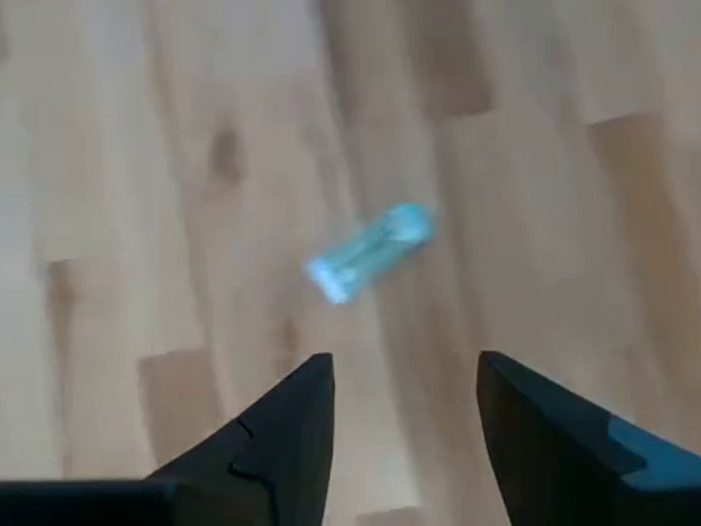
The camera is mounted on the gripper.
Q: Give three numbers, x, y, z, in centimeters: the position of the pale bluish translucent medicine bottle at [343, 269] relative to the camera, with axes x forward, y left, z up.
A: (25.2, 1.1, 0.8)
